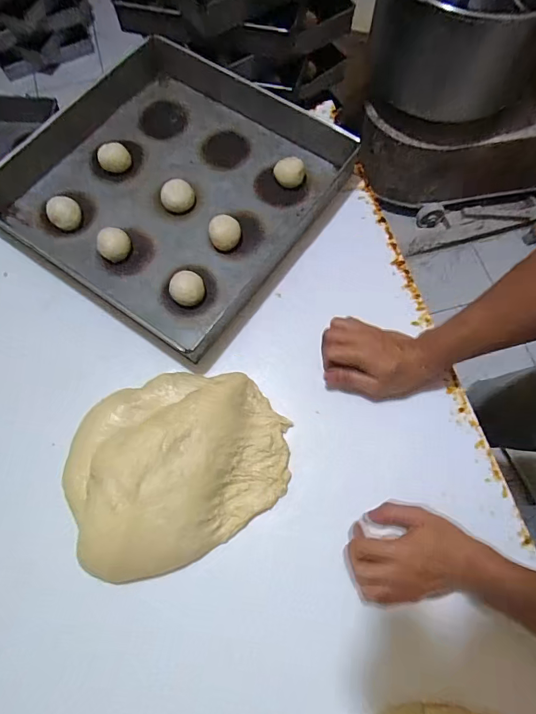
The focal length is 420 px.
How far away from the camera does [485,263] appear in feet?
5.205

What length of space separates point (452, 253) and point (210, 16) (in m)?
1.107

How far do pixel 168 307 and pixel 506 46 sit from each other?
1177mm

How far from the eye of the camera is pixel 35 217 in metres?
0.651

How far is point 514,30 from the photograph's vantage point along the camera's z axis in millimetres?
1085

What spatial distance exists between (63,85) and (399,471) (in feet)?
6.975

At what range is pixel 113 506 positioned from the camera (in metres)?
0.445

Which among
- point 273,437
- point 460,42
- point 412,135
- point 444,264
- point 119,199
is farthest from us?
point 444,264

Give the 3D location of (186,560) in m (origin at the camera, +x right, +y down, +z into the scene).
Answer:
(-0.093, 0.235, 0.467)

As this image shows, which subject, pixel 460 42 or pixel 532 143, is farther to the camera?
pixel 532 143

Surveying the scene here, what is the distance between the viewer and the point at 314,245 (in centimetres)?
62.3

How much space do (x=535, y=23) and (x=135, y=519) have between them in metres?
1.443

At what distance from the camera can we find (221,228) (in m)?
0.615

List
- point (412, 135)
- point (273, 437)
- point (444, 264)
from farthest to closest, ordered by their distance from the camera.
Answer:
point (444, 264)
point (412, 135)
point (273, 437)

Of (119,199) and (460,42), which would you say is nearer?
(119,199)

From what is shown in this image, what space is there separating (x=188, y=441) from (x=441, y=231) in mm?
1446

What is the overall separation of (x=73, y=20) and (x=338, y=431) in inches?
78.63

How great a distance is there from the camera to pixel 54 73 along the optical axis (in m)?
1.795

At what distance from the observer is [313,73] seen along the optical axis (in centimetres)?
110.4

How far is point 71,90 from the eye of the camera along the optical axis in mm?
1900

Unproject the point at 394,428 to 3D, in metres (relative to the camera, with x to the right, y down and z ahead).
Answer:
(0.169, 0.096, 0.551)

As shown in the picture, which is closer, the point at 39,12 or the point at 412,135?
the point at 412,135

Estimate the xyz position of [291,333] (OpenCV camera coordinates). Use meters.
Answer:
(0.034, -0.031, 0.591)
